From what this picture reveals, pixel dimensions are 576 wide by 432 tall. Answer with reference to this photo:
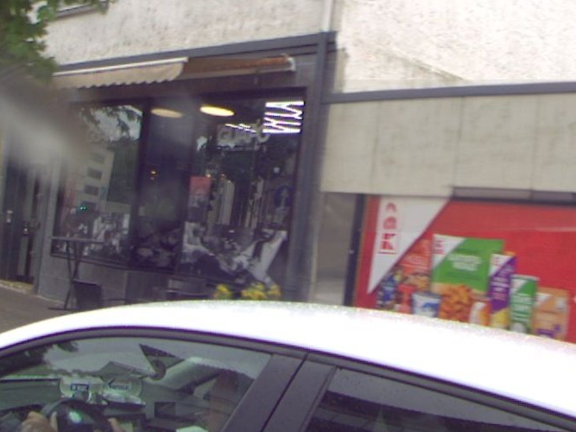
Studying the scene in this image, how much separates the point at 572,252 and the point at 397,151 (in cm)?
228

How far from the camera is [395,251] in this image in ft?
29.9

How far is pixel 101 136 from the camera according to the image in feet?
44.3

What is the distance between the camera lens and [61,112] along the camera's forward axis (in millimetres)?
14289

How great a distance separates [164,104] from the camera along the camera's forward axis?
1275cm

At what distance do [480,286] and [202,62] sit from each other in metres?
3.94

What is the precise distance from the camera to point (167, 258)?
1310cm

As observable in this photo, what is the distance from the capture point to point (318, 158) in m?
10.2

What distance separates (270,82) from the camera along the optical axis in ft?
35.7

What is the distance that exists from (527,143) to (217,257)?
4571mm

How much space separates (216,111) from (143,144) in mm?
1193

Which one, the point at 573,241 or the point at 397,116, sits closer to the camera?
the point at 573,241

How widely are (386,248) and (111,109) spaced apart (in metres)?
7.39

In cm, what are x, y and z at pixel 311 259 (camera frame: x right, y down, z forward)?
(26, 50, 1006)

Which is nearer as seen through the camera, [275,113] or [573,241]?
[573,241]

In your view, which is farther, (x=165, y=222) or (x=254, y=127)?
(x=165, y=222)

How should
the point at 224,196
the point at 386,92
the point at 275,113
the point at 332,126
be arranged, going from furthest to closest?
the point at 224,196, the point at 275,113, the point at 386,92, the point at 332,126

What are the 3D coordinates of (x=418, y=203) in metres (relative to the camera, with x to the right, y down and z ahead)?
(1.34, -0.12, 8.97)

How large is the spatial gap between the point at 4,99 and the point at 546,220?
15.8 feet

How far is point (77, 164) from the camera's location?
14450 mm

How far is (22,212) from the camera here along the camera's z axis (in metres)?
15.5

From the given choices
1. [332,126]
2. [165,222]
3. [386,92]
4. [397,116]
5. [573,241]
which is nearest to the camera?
[573,241]

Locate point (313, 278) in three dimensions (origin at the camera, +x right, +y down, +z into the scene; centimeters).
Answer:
(29, 72, 1003)
